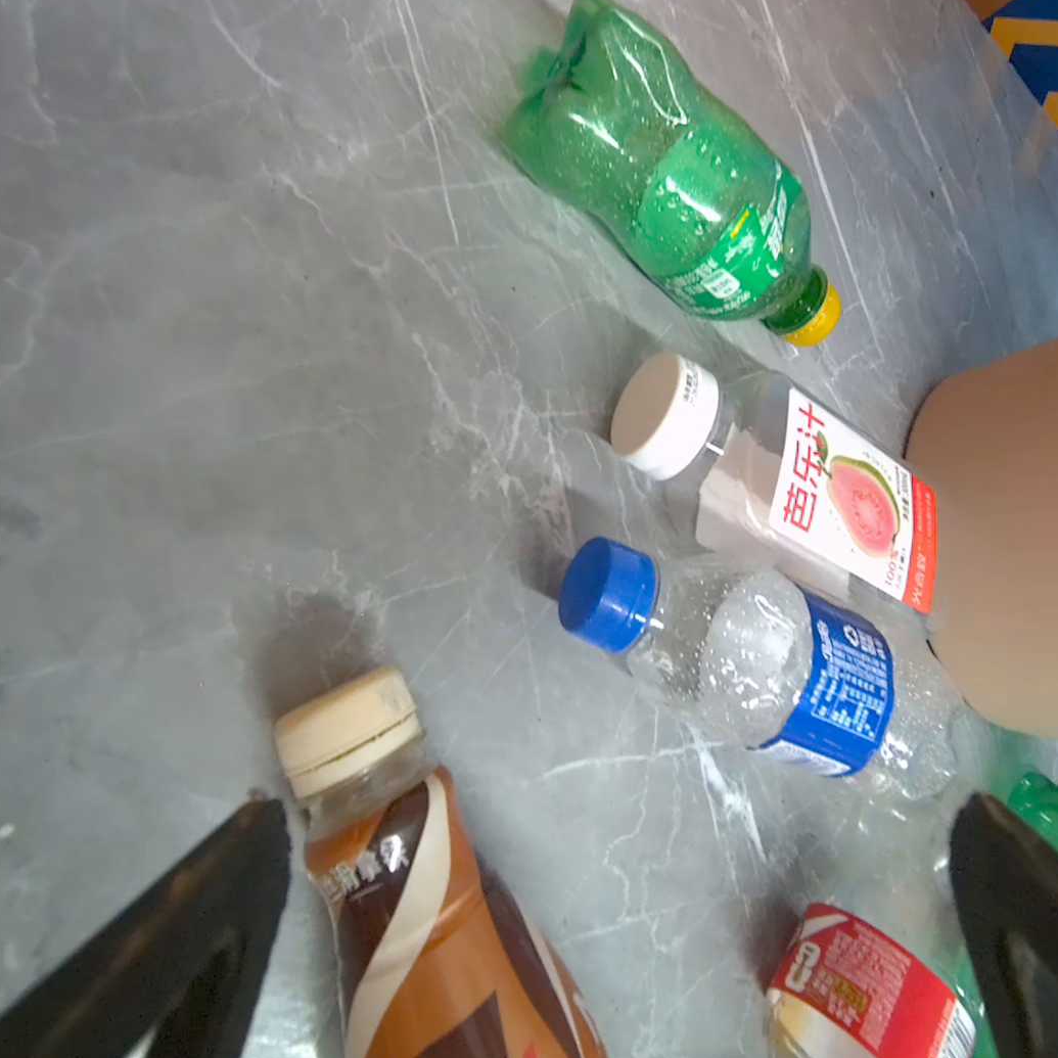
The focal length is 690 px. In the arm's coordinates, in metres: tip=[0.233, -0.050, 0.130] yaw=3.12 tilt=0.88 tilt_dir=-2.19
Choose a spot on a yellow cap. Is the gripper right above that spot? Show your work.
Yellow cap: pixel (343, 731)
Spot straight below the gripper: (398, 744)
Offset right in the image: about -0.014 m
Offset up in the image: about 0.004 m
Image right, in the arm's axes = (cos(yaw), sin(yaw)) = (cos(3.12), sin(3.12)) = (-1.000, 0.022)
Image up, in the arm's axes = (-sin(yaw), cos(yaw)) = (-0.022, -1.000)
Move = offset right * image right + offset up * image up = -0.014 * (-1.000, 0.022) + 0.004 * (-0.022, -1.000) = (0.014, -0.004) m
Target = tip + move = (0.233, -0.050) + (0.014, -0.004) = (0.247, -0.054) m
Distance to move = sqrt(0.014^2 + (-0.004)^2) = 0.015 m
Lined up (within 0.02 m)? 0.015 < 0.02, so yes
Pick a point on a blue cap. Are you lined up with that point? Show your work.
Blue cap: pixel (609, 578)
Spot straight below the gripper: (398, 744)
Offset right in the image: about 0.057 m
Offset up in the image: about 0.038 m
Image right, in the arm's axes = (cos(yaw), sin(yaw)) = (cos(3.12), sin(3.12)) = (-1.000, 0.022)
Image up, in the arm's axes = (-sin(yaw), cos(yaw)) = (-0.022, -1.000)
Move = offset right * image right + offset up * image up = 0.057 * (-1.000, 0.022) + 0.038 * (-0.022, -1.000) = (-0.058, -0.037) m
Target = tip + move = (0.233, -0.050) + (-0.058, -0.037) = (0.175, -0.087) m
Distance to move = sqrt((-0.058)^2 + (-0.037)^2) = 0.069 m
Lined up (within 0.02 m)? 0.069 >= 0.02, so no
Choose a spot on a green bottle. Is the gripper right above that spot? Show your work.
Green bottle: pixel (623, 135)
Spot straight below the gripper: (398, 744)
Offset right in the image: about 0.050 m
Offset up in the image: about 0.165 m
Image right, in the arm's axes = (cos(yaw), sin(yaw)) = (cos(3.12), sin(3.12)) = (-1.000, 0.022)
Image up, in the arm's axes = (-sin(yaw), cos(yaw)) = (-0.022, -1.000)
Move = offset right * image right + offset up * image up = 0.050 * (-1.000, 0.022) + 0.165 * (-0.022, -1.000) = (-0.054, -0.164) m
Target = tip + move = (0.233, -0.050) + (-0.054, -0.164) = (0.179, -0.214) m
Distance to move = sqrt((-0.054)^2 + (-0.164)^2) = 0.173 m
Lined up (within 0.02 m)? 0.173 >= 0.02, so no
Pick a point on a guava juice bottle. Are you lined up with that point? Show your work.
Guava juice bottle: pixel (800, 497)
Spot straight below the gripper: (398, 744)
Offset right in the image: about 0.131 m
Offset up in the image: about 0.066 m
Image right, in the arm's axes = (cos(yaw), sin(yaw)) = (cos(3.12), sin(3.12)) = (-1.000, 0.022)
Image up, in the arm's axes = (-sin(yaw), cos(yaw)) = (-0.022, -1.000)
Move = offset right * image right + offset up * image up = 0.131 * (-1.000, 0.022) + 0.066 * (-0.022, -1.000) = (-0.132, -0.063) m
Target = tip + move = (0.233, -0.050) + (-0.132, -0.063) = (0.101, -0.113) m
Distance to move = sqrt((-0.132)^2 + (-0.063)^2) = 0.146 m
Lined up (within 0.02 m)? 0.146 >= 0.02, so no
